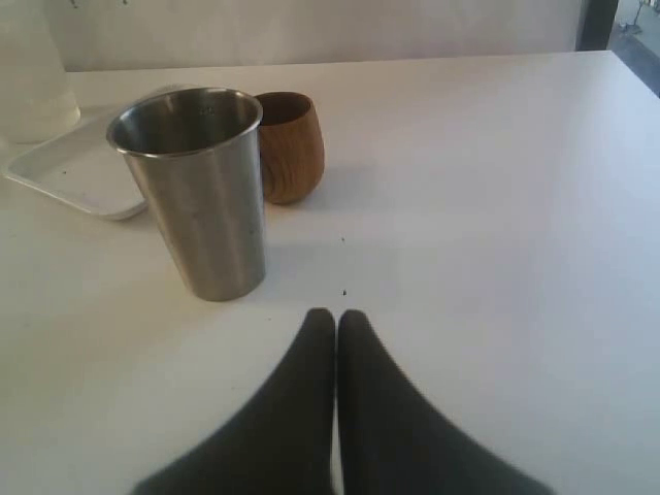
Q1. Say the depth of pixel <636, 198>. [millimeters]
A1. The distance between the lens and pixel <636, 198> is 404 millimetres.

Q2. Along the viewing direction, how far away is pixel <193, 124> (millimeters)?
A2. The z-distance from the camera to pixel <193, 124> is 326 millimetres.

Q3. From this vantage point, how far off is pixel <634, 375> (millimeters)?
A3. The z-distance from the camera to pixel <634, 375> is 275 millimetres.

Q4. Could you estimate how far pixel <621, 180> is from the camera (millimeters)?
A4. From where the picture was taken, pixel <621, 180> is about 425 millimetres away.

